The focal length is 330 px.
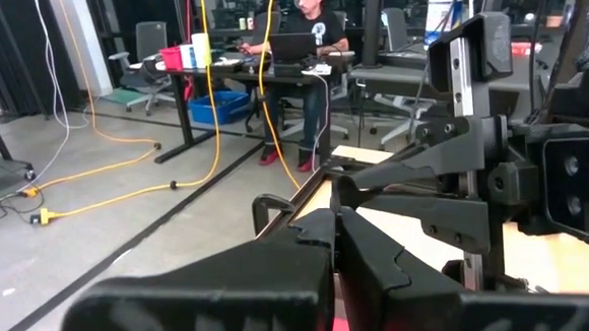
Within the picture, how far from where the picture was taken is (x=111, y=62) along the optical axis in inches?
172.31

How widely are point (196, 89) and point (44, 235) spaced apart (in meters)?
2.253

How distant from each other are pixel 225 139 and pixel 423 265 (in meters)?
3.386

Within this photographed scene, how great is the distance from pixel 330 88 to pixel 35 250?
6.664 feet

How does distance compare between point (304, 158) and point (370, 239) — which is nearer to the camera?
point (370, 239)

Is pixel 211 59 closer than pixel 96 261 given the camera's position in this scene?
No

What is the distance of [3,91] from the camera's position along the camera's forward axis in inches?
151.22

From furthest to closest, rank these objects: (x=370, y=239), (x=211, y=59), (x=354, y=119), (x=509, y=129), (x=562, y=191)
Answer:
(x=354, y=119) > (x=211, y=59) > (x=509, y=129) > (x=562, y=191) > (x=370, y=239)

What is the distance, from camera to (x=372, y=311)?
62 mm

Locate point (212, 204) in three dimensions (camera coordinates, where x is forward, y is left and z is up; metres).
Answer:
(2.305, 0.573, -0.274)

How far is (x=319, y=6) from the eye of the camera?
2452 millimetres

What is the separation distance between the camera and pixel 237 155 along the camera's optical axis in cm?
299.7

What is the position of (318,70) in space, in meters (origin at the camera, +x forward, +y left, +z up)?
(1.927, -0.139, 0.556)

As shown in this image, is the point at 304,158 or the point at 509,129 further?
the point at 304,158

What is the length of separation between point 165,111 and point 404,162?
174.61 inches

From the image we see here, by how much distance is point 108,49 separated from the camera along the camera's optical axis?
433.3 centimetres

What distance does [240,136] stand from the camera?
340.2 cm

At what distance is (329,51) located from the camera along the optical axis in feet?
7.566

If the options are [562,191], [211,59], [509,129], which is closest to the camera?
[562,191]

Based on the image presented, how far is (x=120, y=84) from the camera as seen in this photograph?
4.552 metres

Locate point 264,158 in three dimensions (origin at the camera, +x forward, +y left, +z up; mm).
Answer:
(2793, 254, 56)

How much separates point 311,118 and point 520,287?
2.163 metres

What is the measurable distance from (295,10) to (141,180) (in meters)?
1.801
